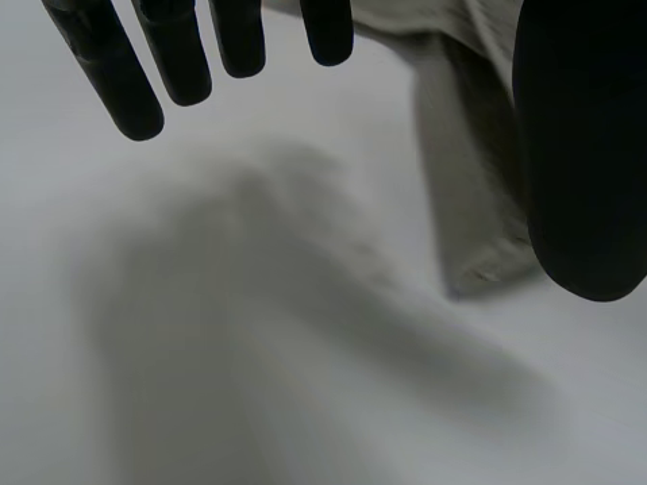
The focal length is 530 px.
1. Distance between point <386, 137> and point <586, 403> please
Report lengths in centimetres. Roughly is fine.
16 cm
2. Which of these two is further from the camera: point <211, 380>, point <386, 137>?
point <386, 137>
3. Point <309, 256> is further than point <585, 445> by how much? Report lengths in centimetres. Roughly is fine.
5 cm
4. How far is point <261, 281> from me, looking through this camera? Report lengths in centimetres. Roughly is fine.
24 cm
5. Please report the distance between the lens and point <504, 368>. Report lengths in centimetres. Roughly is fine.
22 cm
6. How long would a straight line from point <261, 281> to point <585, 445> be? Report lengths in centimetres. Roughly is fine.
15 cm
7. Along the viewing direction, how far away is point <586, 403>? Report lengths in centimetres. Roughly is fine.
21 cm
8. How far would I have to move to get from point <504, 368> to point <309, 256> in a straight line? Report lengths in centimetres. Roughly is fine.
10 cm
